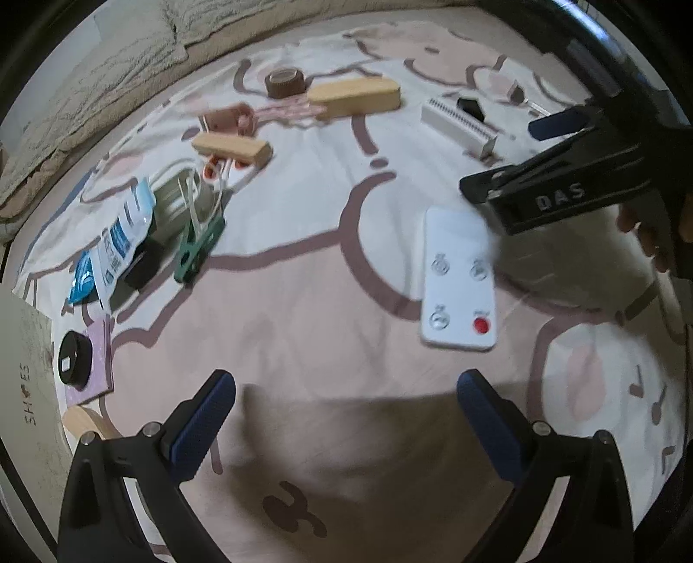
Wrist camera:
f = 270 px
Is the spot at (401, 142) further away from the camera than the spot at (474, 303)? Yes.
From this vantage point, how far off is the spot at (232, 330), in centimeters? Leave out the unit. 13.9
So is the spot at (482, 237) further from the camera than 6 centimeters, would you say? Yes.
